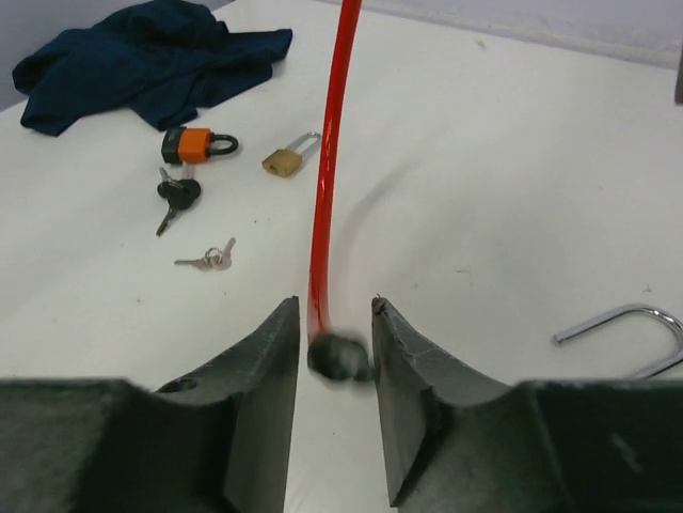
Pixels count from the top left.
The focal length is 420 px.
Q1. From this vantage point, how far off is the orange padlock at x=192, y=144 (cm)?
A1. In camera coordinates, the orange padlock at x=192, y=144 has a depth of 41.2 cm.

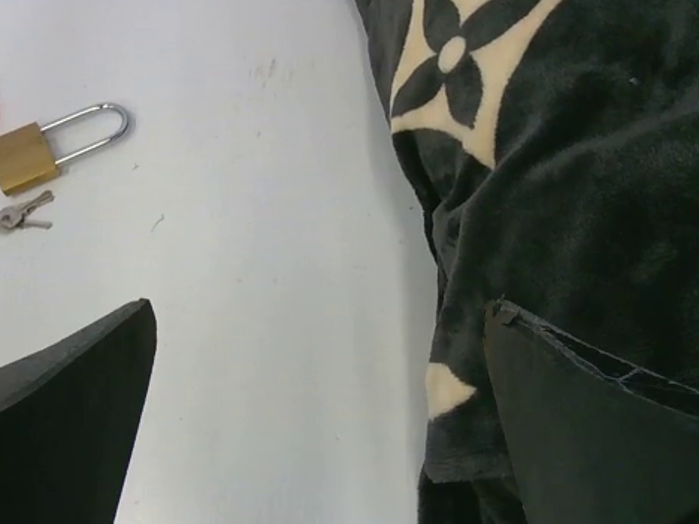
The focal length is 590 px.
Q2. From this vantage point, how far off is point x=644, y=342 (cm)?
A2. In camera coordinates, point x=644, y=342 has a depth of 21.6 cm.

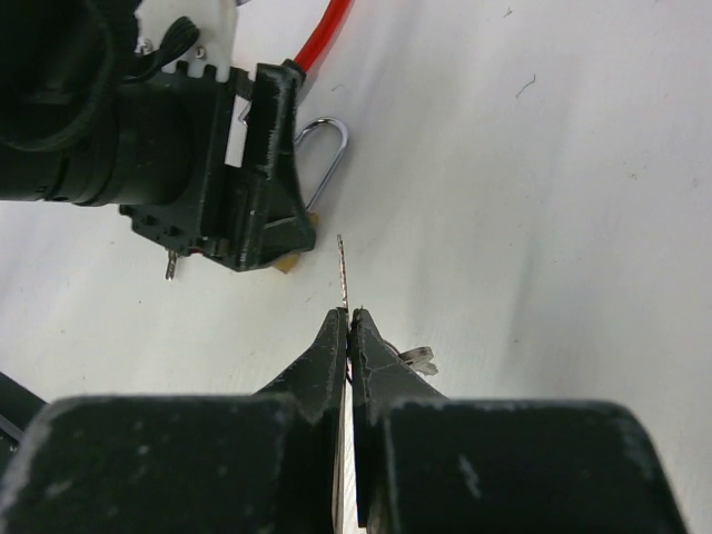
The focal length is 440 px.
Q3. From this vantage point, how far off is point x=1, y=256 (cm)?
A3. In camera coordinates, point x=1, y=256 has a depth of 46.9 cm.

